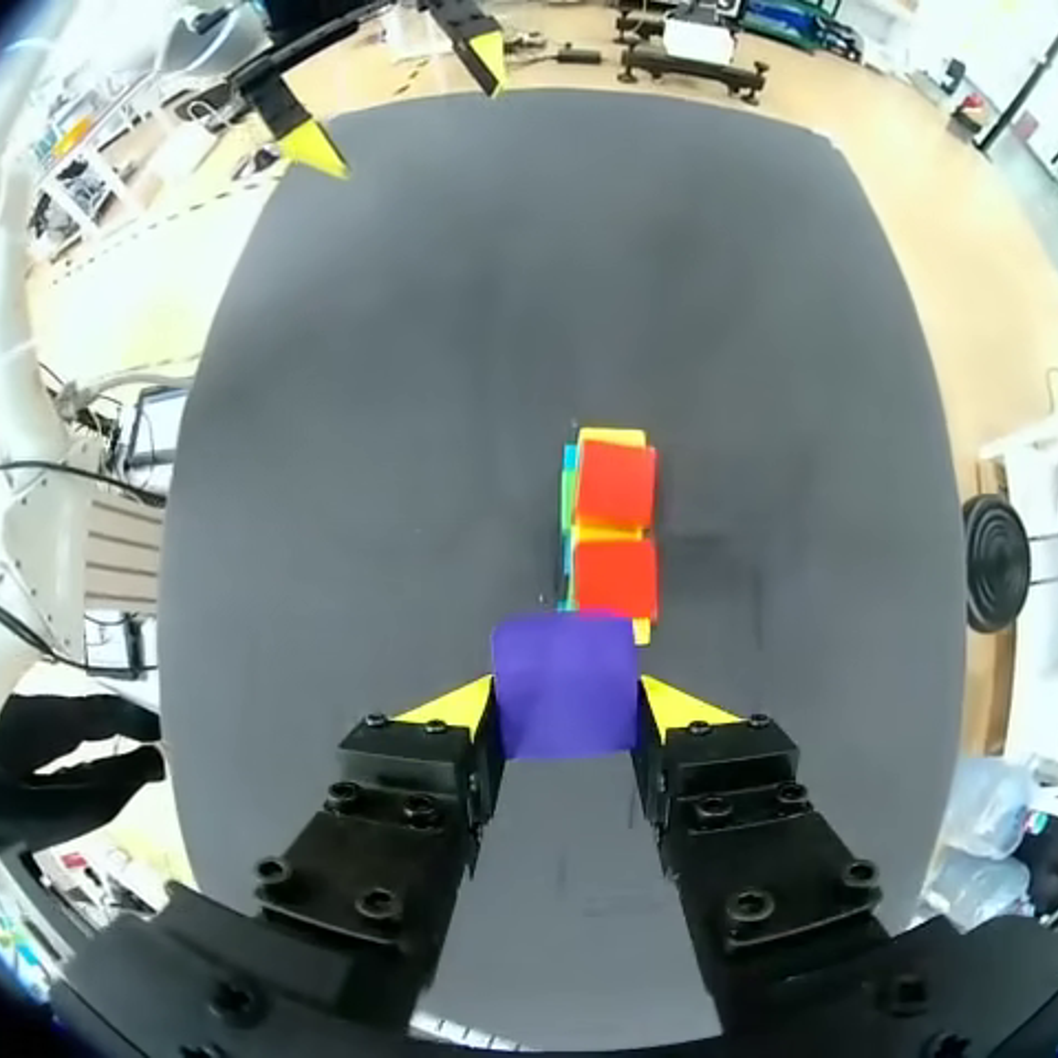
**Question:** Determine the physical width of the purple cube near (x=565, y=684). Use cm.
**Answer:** 3.3

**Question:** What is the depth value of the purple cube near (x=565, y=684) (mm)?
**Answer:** 102

